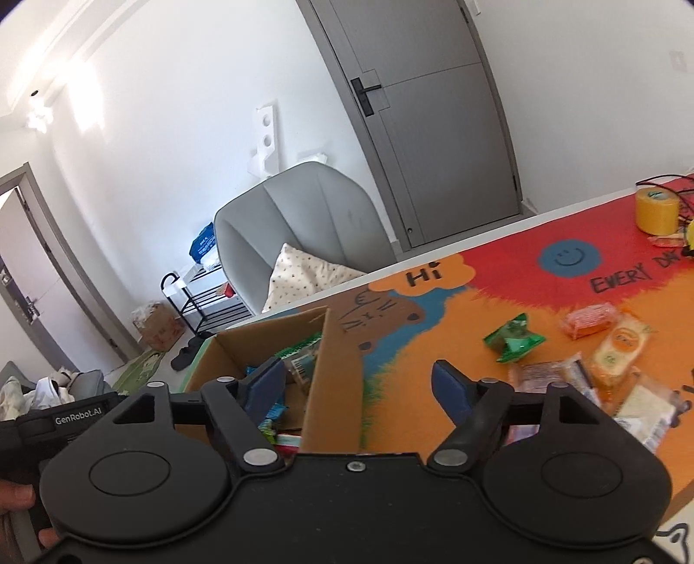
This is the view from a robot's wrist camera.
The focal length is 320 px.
How far into the scene is pixel 542,168, counting from the camera?
=> around 5 feet
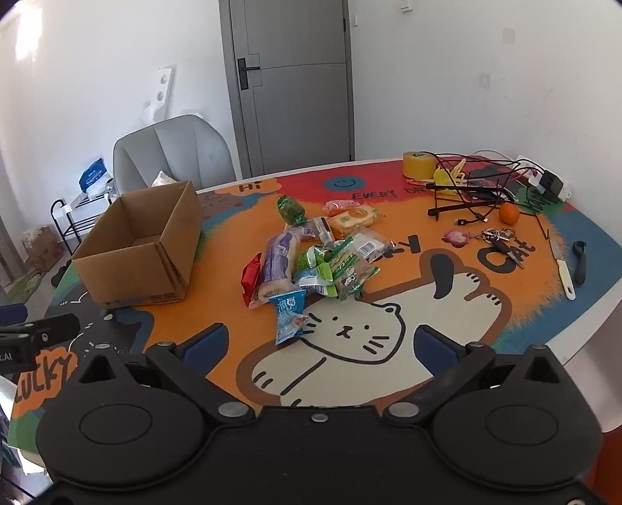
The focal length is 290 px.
How far into the scene is pixel 463,29, counting from the camera?
=> around 2 feet
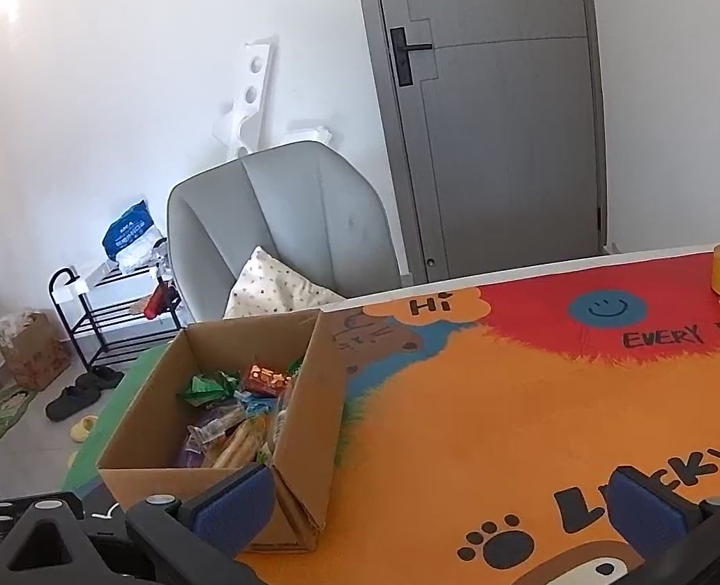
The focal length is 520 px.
How far into the scene is pixel 612,77, counting from the camera?
=> around 5 feet
